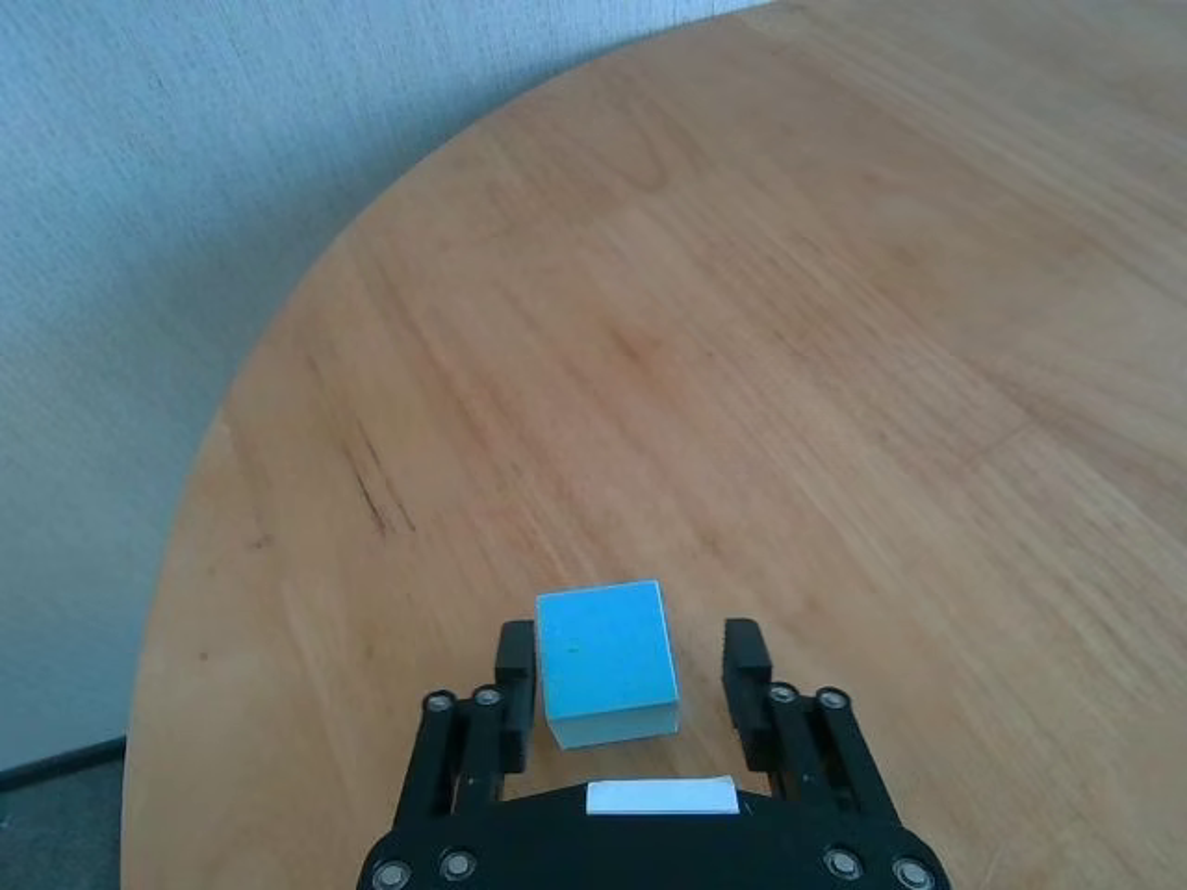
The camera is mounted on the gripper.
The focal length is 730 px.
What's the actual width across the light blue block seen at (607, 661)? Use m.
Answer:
0.031 meters
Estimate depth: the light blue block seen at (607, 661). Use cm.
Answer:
16.7 centimeters
